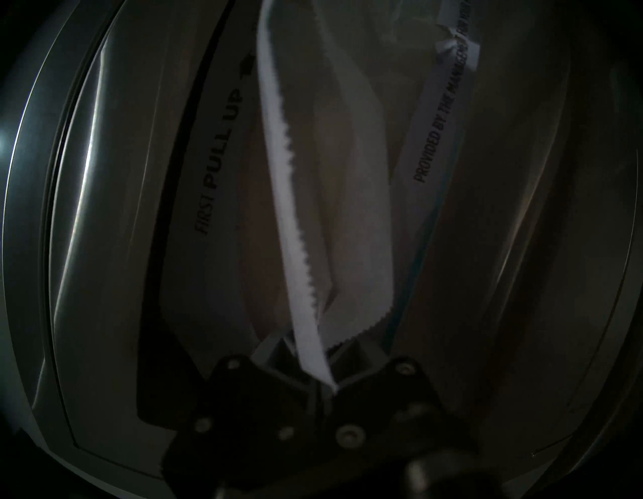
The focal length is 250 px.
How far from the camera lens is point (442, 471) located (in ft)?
0.13

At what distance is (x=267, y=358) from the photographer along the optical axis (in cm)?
7.6

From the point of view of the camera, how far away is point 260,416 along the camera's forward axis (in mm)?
54

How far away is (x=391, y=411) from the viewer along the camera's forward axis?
0.06 metres

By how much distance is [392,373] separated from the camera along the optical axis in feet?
0.23

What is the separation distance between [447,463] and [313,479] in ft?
0.09

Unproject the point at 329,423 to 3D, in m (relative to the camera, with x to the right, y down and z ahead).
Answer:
(0.002, 0.041, 0.055)

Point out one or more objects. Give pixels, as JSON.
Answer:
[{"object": "seat cover", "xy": [295, 222]}]

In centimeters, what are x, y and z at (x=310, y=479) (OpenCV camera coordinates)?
(-0.2, 4.4, 4.1)

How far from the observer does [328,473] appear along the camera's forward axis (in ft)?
0.14

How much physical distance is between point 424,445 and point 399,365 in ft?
0.09

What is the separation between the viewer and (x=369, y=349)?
0.08 meters

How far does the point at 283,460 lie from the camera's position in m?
0.04
